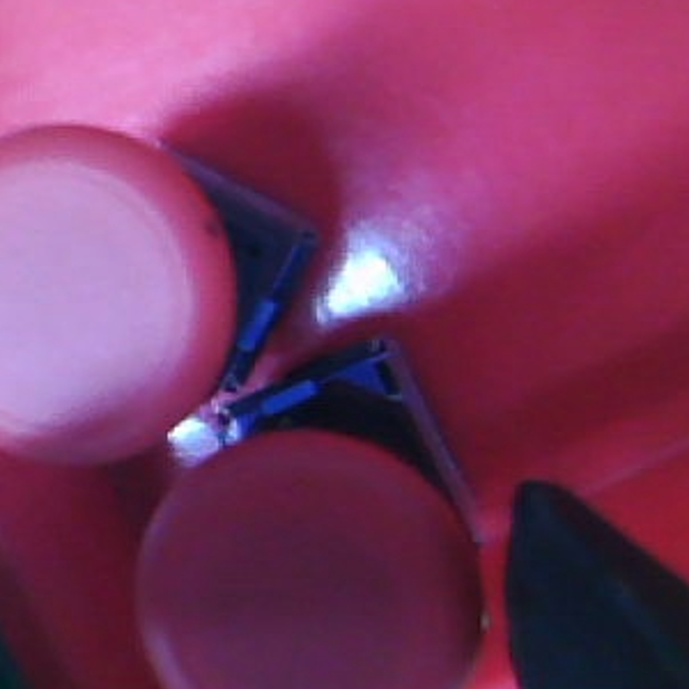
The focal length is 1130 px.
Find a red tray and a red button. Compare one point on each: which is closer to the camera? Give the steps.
Red tray: at (582, 33), depth ≈ 18.3 cm
Red button: at (306, 577), depth ≈ 12.1 cm
Comparison: 12.1 < 18.3
Closer to the camera: red button
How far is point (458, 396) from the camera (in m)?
0.192
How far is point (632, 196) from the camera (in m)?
0.183
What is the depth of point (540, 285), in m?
0.187
